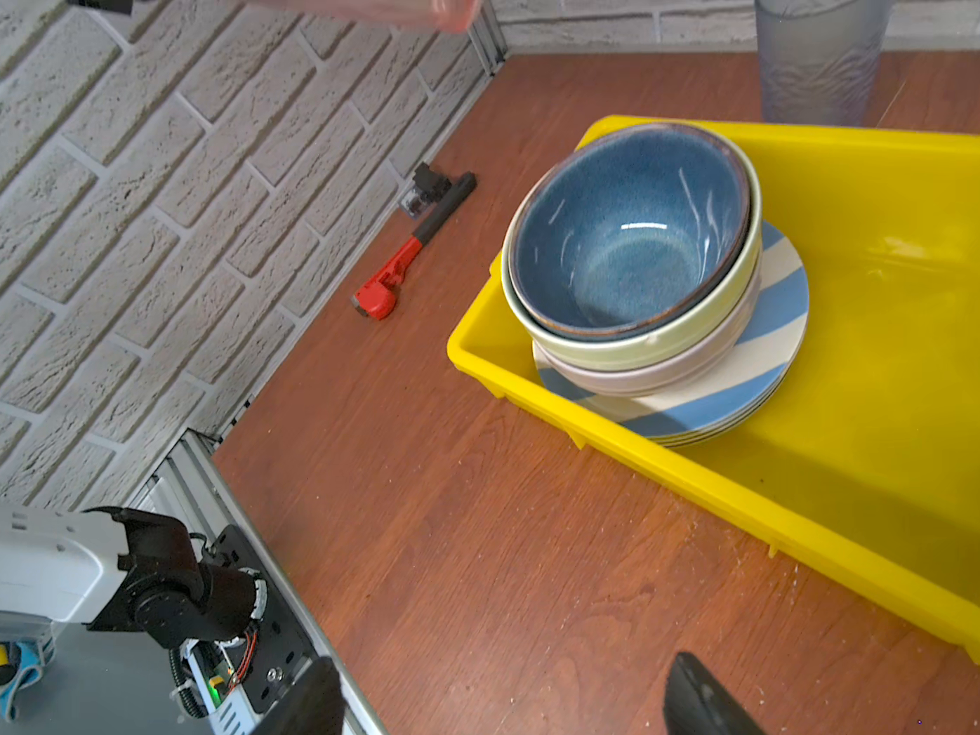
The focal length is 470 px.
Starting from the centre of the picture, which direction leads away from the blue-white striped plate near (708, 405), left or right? left
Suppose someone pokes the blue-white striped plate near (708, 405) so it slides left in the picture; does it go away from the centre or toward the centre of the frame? toward the centre
